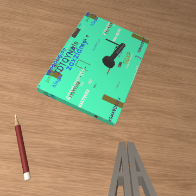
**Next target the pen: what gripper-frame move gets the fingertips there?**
0.140 metres to the left, then 0.116 metres down, then 0.121 metres forward.

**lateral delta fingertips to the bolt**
0.010 metres to the left.

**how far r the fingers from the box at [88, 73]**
Approximately 0.233 metres.

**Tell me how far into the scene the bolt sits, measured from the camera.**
Approximately 0.342 metres.

